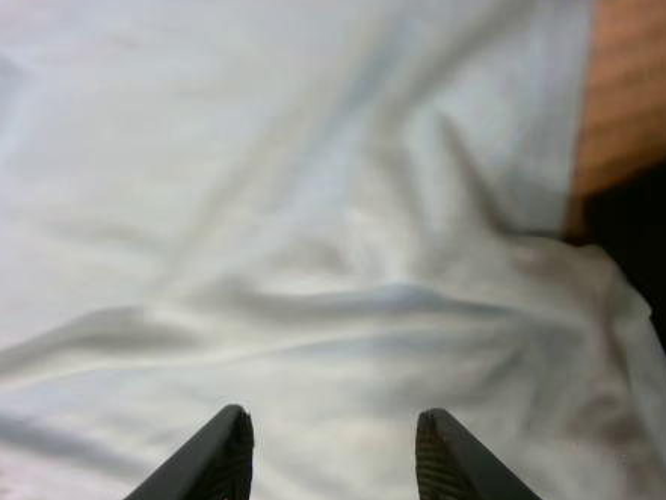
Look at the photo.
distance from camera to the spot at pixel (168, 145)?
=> 20.9cm
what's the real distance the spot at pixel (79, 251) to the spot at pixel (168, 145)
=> 8.3cm
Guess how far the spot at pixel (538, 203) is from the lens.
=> 15.3cm
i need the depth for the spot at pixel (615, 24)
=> 13.5cm
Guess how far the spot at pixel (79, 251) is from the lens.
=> 24.7cm
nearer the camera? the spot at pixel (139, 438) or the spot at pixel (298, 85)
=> The spot at pixel (298, 85)
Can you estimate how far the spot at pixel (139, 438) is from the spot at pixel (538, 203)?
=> 22.9cm
